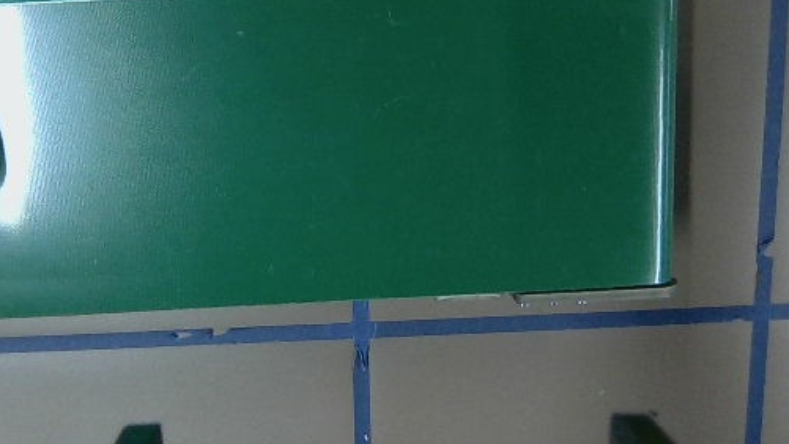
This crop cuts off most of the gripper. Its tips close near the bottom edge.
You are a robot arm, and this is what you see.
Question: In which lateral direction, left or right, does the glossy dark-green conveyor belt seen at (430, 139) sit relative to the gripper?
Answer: Right.

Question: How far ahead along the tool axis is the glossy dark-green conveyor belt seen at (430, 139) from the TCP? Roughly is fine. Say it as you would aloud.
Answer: Nineteen centimetres.

